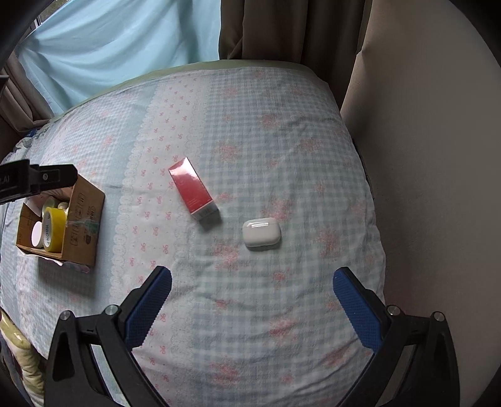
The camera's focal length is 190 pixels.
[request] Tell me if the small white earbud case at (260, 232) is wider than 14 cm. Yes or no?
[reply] No.
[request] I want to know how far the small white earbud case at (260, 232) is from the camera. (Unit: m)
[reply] 0.295 m.
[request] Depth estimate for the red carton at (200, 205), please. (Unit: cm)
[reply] 29.3 cm.
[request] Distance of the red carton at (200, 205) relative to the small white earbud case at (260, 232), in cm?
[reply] 10.1 cm.
